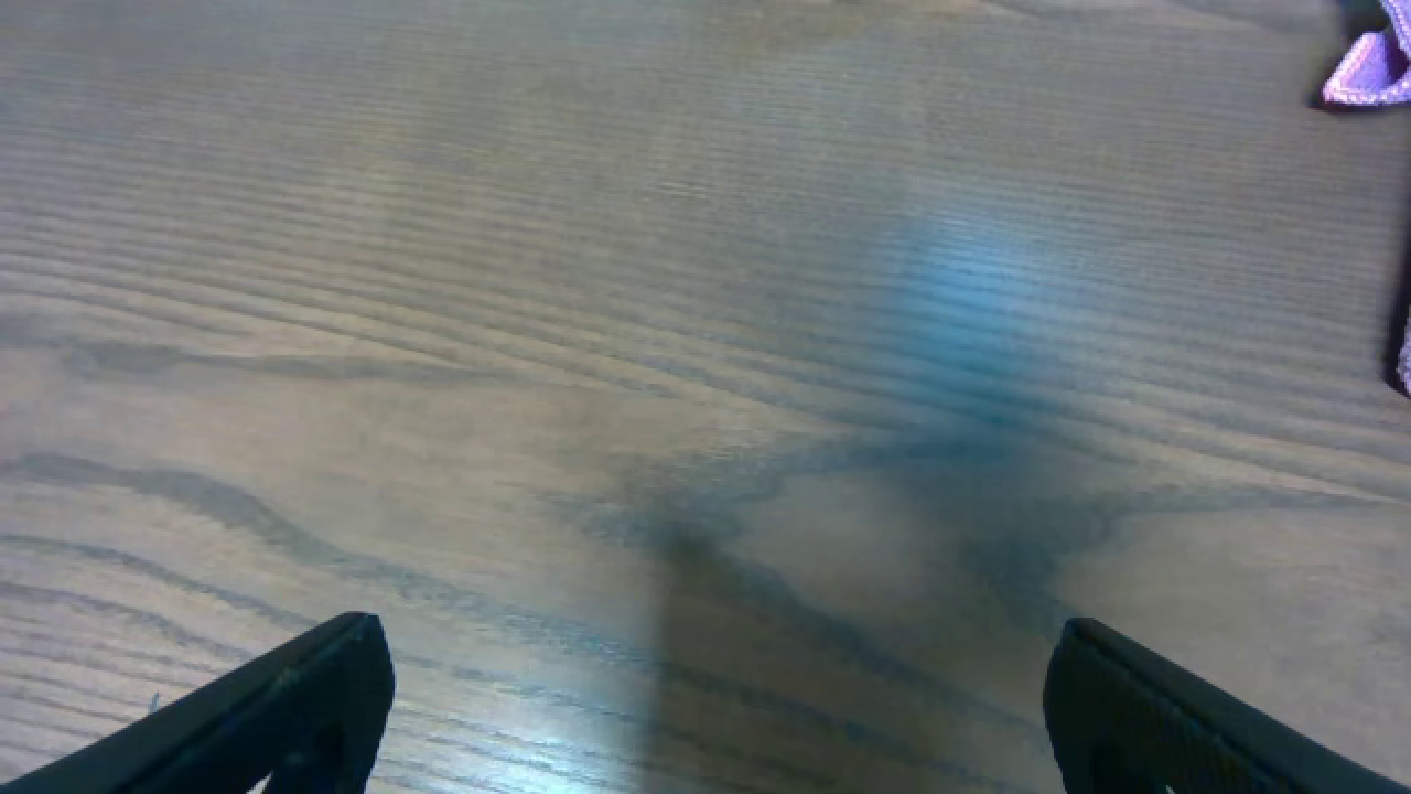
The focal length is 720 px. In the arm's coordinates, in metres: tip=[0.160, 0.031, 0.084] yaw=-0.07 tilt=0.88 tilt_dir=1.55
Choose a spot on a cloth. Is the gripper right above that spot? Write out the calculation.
Cloth: at (1370, 84)
Where the gripper would land: (731, 687)
Offset right in the image ≈ 0.222 m
Offset up in the image ≈ 0.193 m
Image right, in the arm's axes = (cos(yaw), sin(yaw)) = (cos(-0.07), sin(-0.07)) = (0.998, -0.070)
Image up, in the arm's axes = (-sin(yaw), cos(yaw)) = (0.070, 0.998)
Move = offset right × image right + offset up × image up = 0.222 × (0.998, -0.070) + 0.193 × (0.070, 0.998) = (0.235, 0.177) m
Target = tip + move = (0.160, 0.031) + (0.235, 0.177) = (0.395, 0.208) m
Length of the move = √(0.235² + 0.177²) = 0.294 m
Lined up (within 0.02 m)? 0.294 ≥ 0.02, so no
